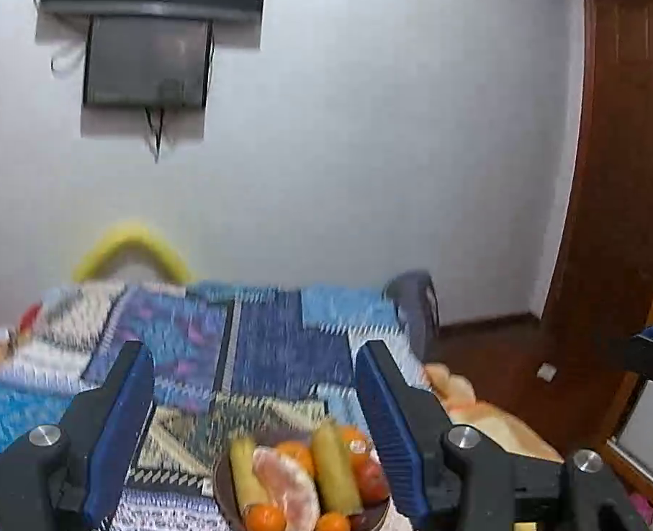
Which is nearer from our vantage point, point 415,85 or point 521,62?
point 415,85

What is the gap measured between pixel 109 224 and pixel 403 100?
118.1cm

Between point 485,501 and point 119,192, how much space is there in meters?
1.48

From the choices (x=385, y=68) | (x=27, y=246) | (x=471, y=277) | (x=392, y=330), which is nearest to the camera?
(x=392, y=330)

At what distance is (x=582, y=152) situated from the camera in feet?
6.52

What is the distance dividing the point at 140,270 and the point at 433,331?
44.83 inches

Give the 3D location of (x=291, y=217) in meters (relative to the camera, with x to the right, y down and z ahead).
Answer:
(-0.128, -0.173, 1.609)

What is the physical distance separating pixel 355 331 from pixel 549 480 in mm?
729

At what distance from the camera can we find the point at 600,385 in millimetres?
1809

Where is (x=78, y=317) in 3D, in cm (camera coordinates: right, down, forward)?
(-39.4, 8.9, 63.0)

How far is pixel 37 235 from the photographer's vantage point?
49.65 inches

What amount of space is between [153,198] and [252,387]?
3.186 ft

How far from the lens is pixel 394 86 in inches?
62.65

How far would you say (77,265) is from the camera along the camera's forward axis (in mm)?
1353

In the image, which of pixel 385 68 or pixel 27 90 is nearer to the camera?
pixel 27 90

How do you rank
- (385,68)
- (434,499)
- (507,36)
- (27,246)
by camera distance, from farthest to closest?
(507,36)
(385,68)
(27,246)
(434,499)

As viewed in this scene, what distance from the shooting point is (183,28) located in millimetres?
1170

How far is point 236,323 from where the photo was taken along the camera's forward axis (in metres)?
0.78

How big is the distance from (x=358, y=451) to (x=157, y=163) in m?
1.20

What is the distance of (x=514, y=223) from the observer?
209.1 cm

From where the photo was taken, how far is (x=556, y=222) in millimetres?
2177

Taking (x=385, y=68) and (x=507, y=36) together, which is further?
(x=507, y=36)

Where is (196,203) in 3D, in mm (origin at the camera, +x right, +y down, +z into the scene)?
(-439, -211, 1455)
